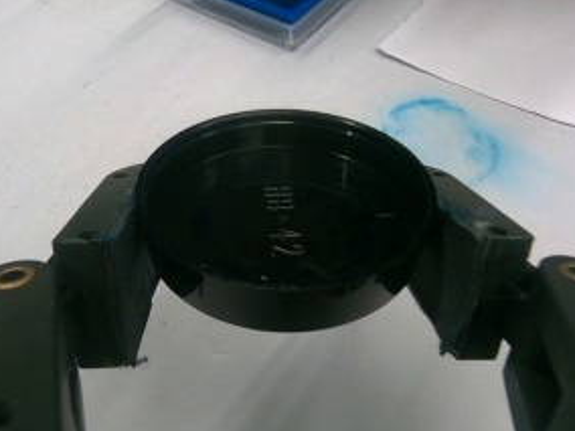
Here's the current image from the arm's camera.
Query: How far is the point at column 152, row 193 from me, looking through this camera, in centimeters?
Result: The camera is 9.5 cm from the point at column 152, row 193.
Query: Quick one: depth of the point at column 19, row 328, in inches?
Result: The point at column 19, row 328 sits about 2.3 in away.
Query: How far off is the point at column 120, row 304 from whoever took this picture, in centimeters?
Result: 7.6 cm or so.
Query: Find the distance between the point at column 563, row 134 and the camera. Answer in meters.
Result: The depth is 0.184 m.
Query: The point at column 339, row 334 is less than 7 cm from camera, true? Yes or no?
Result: no
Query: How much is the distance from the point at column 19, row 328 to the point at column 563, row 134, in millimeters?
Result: roughly 200 mm
